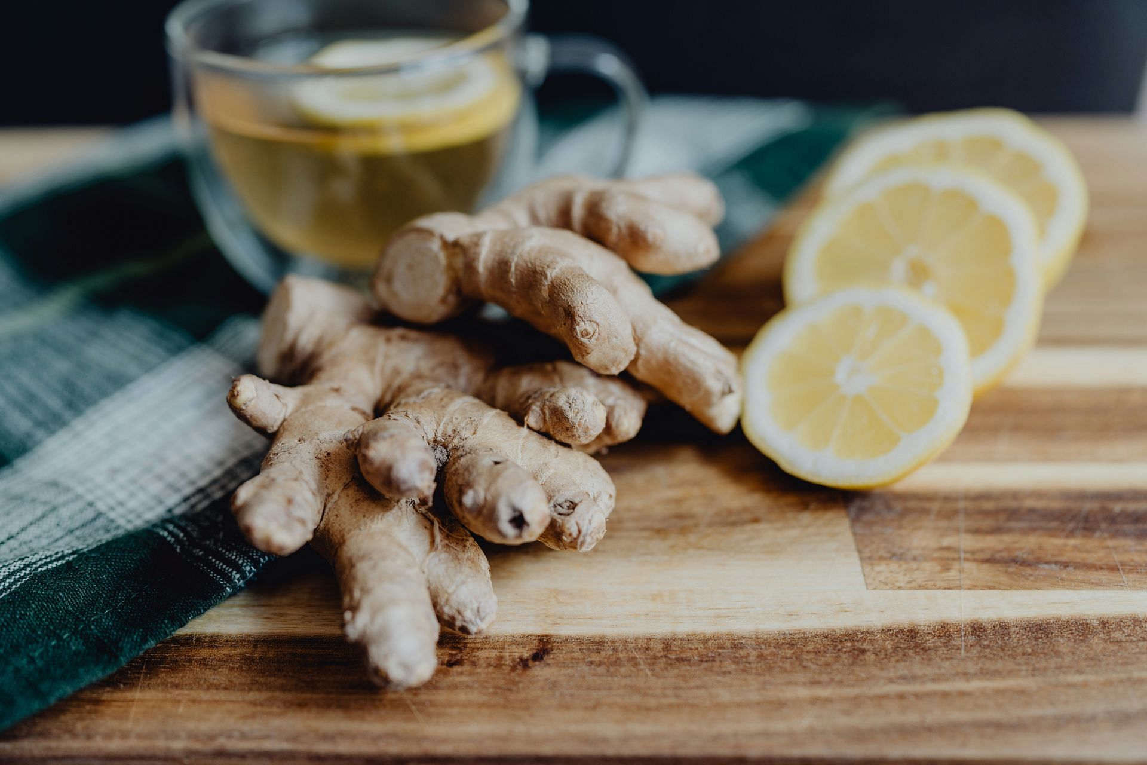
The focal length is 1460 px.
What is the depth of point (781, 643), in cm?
31.1
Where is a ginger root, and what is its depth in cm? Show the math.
Location: (396, 459)
Opposite edges: (230, 394), (599, 535)
Apparent size = √((599 - 230)² + (535 - 394)²) = 395 px
True size ≈ 8.5 cm
Distance = focal length × true size / apparent size = 1460 × 8.5 / 395 = 31.4 cm
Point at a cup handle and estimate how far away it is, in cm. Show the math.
Location: (597, 66)
Opposite edges: (528, 34), (639, 122)
Apparent size = √((639 - 528)² + (122 - 34)²) = 142 px
True size ≈ 4.2 cm
Distance = focal length × true size / apparent size = 1460 × 4.2 / 142 = 43.2 cm
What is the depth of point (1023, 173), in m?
0.416
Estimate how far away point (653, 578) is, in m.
0.325
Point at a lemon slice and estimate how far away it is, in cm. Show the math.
Location: (932, 254)
Opposite edges: (812, 213), (1042, 291)
Apparent size = √((1042 - 812)² + (291 - 213)²) = 243 px
True size ≈ 6.3 cm
Distance = focal length × true size / apparent size = 1460 × 6.3 / 243 = 37.9 cm
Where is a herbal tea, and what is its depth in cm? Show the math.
Location: (360, 142)
Opposite edges: (223, 170), (516, 110)
Apparent size = √((516 - 223)² + (170 - 110)²) = 299 px
True size ≈ 8.1 cm
Distance = focal length × true size / apparent size = 1460 × 8.1 / 299 = 39.6 cm
